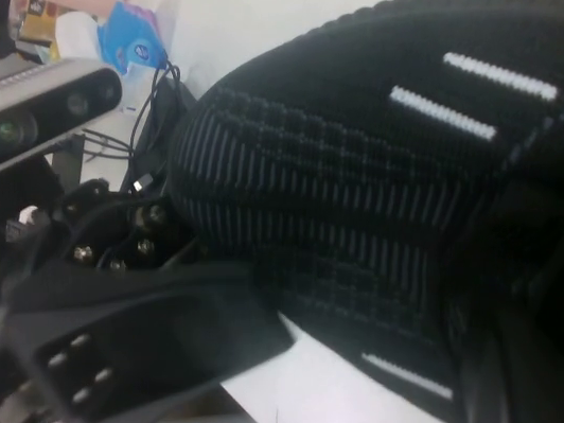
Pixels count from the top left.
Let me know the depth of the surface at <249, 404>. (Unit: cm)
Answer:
It's about 65.8 cm away.
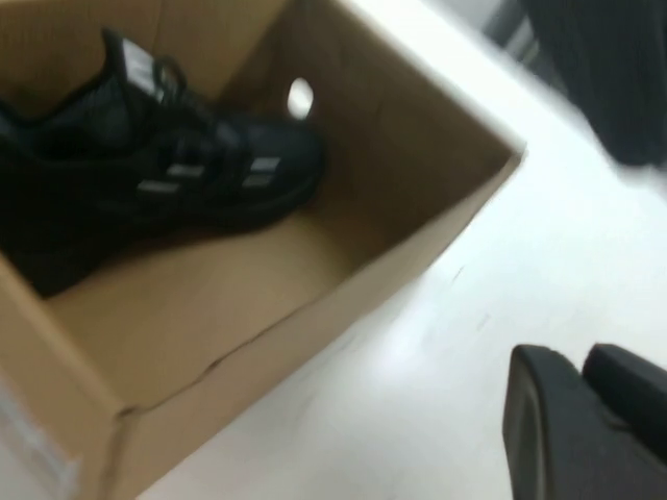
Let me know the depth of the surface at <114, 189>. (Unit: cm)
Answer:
It's about 33.4 cm away.
